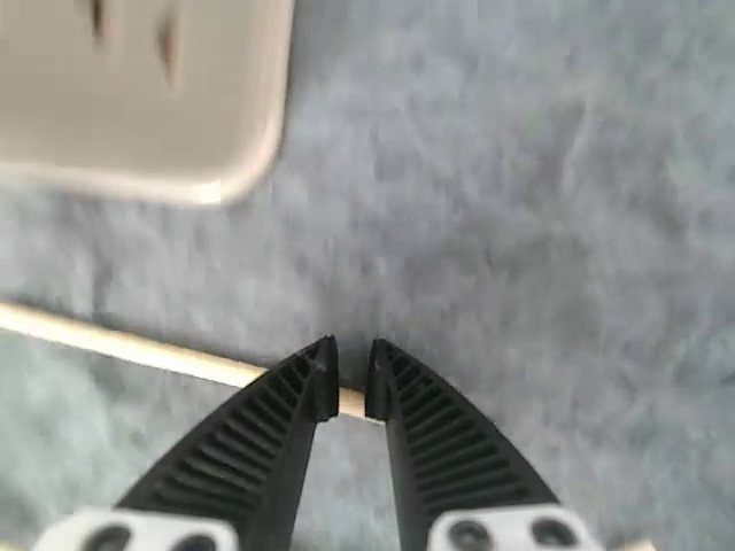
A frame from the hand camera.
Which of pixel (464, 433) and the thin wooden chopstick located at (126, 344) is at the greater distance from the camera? The thin wooden chopstick located at (126, 344) is further.
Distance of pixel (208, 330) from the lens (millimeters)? Estimated at 127 millimeters.
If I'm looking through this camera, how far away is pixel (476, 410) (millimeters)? Close to 100 millimeters.
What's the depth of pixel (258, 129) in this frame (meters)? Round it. About 0.12 meters from the camera.
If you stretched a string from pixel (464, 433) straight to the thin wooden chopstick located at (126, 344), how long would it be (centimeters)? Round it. Just about 8 centimeters.
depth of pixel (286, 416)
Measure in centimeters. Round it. 10 centimeters from the camera.
